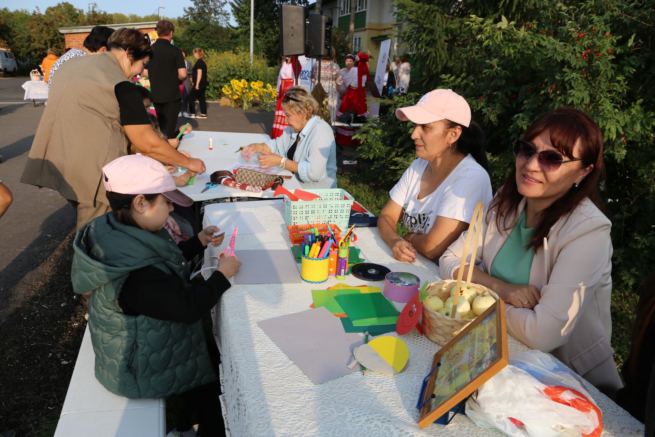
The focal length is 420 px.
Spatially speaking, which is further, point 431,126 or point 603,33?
point 603,33

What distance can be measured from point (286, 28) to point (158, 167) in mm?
5990

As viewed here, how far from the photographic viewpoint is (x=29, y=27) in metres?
28.9

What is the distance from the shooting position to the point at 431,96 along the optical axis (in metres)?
2.33

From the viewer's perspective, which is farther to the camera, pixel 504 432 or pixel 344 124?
pixel 344 124

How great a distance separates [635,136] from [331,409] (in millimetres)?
3213

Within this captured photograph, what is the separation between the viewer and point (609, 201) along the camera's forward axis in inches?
142

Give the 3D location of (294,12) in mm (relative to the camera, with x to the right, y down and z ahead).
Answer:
(-544, -3369, 6918)

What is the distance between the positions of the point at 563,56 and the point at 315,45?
472 cm

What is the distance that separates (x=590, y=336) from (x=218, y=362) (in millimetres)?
1670

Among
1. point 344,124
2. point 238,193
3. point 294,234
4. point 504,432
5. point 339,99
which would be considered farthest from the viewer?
point 339,99

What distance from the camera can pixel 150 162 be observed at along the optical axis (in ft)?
5.71

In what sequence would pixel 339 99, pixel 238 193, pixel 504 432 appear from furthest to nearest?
pixel 339 99 → pixel 238 193 → pixel 504 432

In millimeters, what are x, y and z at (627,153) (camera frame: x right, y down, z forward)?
(2308, -503, 3256)

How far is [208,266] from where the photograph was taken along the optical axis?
2158 mm

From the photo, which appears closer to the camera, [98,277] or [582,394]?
[582,394]

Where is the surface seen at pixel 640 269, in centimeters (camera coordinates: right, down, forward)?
(247, 40, 333)

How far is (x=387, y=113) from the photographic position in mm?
5785

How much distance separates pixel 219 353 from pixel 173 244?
2.43ft

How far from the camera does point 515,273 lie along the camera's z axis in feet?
5.74

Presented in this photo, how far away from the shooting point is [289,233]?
2.27 m

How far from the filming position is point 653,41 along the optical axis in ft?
10.3

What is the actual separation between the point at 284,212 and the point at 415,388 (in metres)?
1.71
